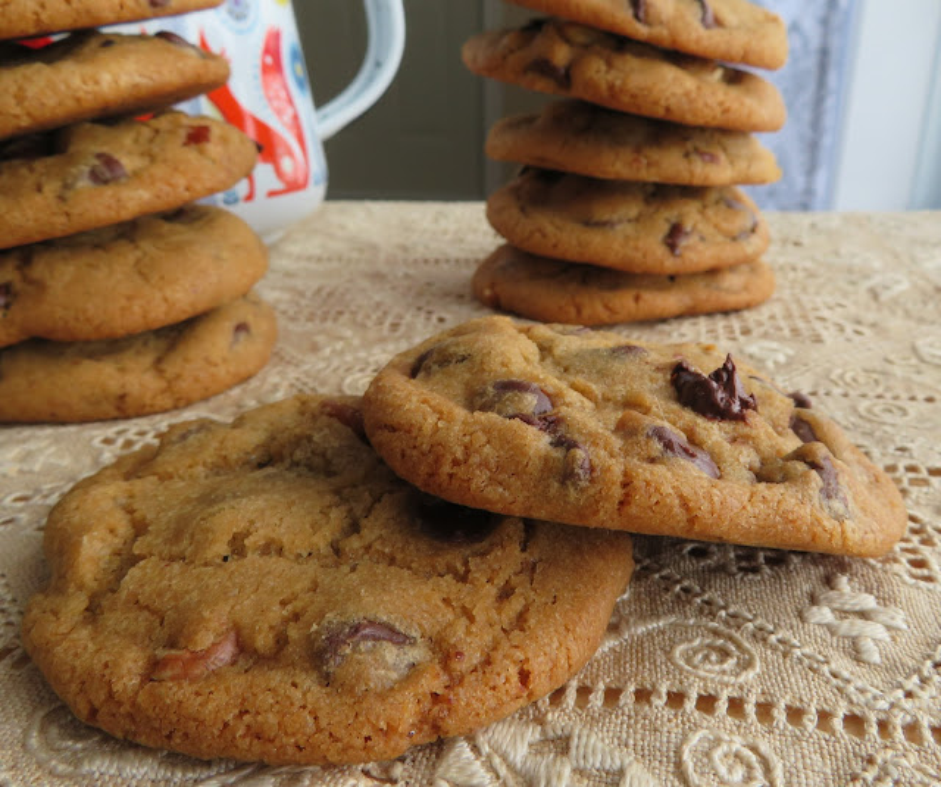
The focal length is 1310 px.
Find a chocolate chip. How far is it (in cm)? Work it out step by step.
Pixel: (355, 640)
Edge pixels: (315, 650), (413, 637)
Size in pixels = √((413 − 315)² + (650 − 637)²) = 99 px
Physical size ≈ 1.3 cm
Distance from the camera = focal length × physical size / size in pixels = 1310 × 1.3 / 99 = 17.2 cm
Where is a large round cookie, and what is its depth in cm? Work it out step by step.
Pixel: (302, 595)
Edge pixels: (33, 599), (610, 608)
Size in pixels = √((610 − 33)² + (608 − 599)²) = 577 px
Physical size ≈ 7.7 cm
Distance from the camera = focal length × physical size / size in pixels = 1310 × 7.7 / 577 = 17.5 cm
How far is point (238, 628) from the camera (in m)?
0.169
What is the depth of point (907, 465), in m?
0.231
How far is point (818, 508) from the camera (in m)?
0.175
